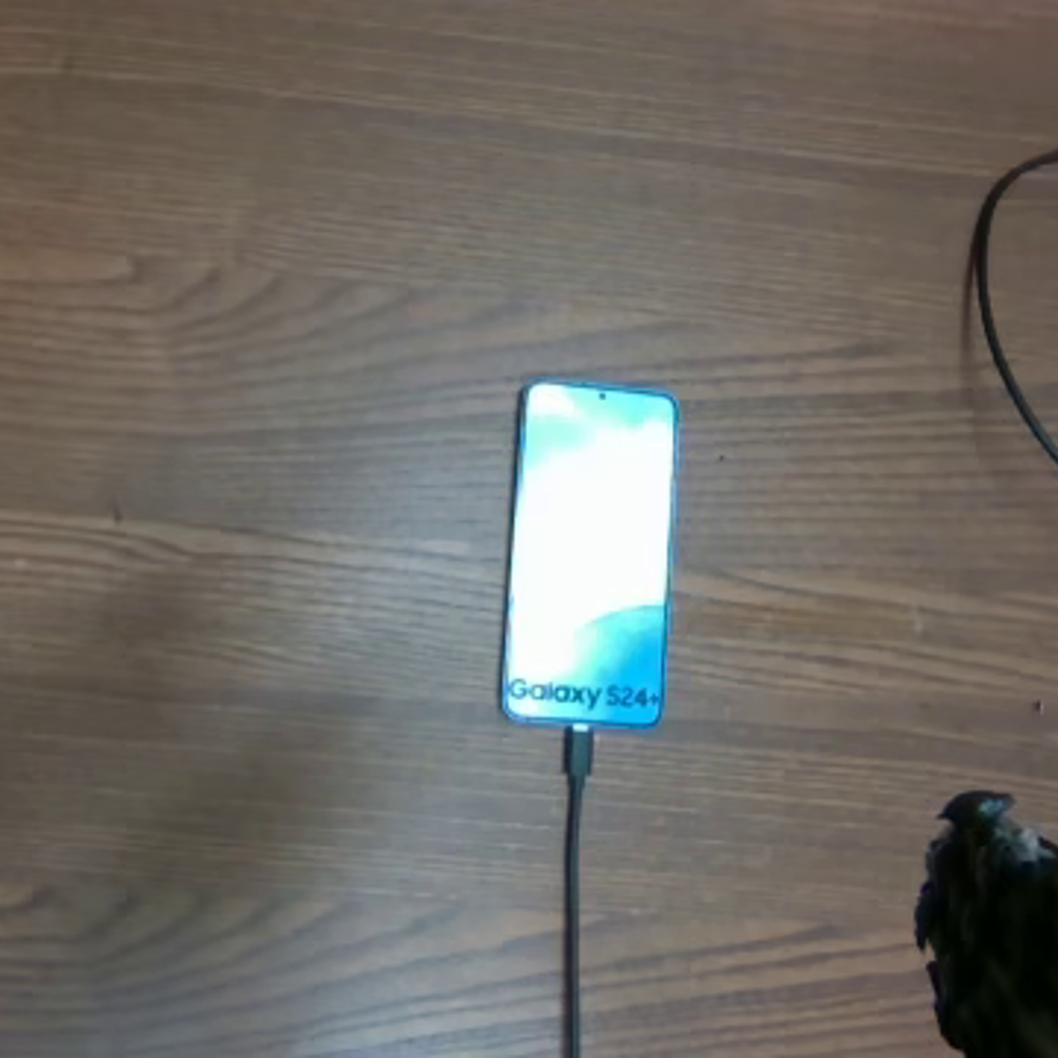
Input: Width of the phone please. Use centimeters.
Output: 7.5 cm
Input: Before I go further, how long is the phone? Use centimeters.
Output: 15.7 cm
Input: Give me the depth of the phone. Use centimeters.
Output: 44.8 cm
